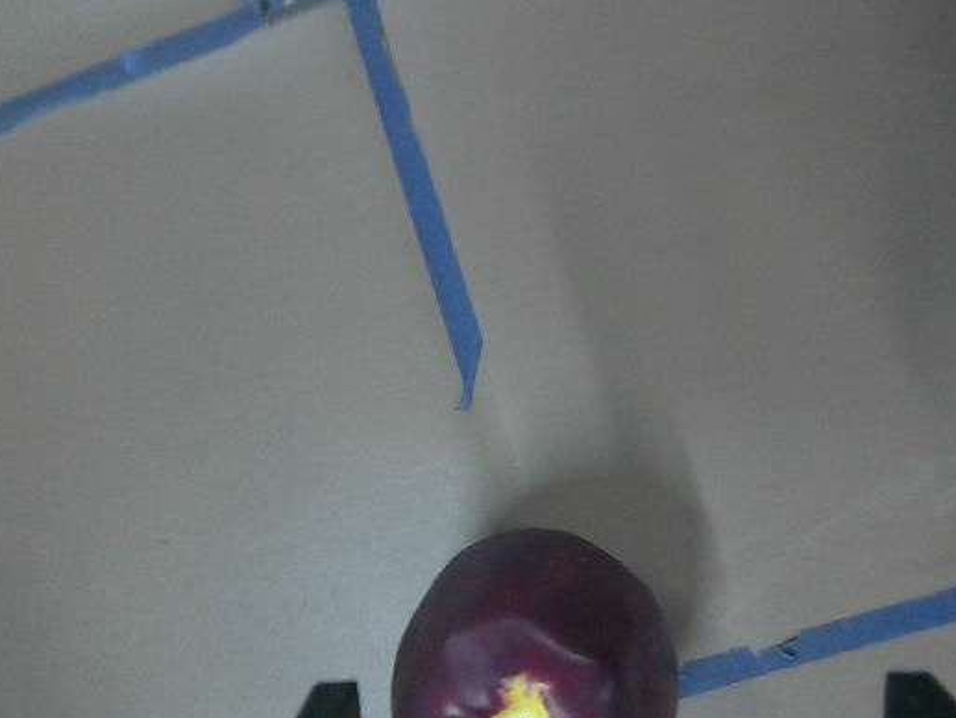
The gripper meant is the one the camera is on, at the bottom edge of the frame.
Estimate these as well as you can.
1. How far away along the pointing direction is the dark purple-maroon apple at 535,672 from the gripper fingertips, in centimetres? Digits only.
4.3
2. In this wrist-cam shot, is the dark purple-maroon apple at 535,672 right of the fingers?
no
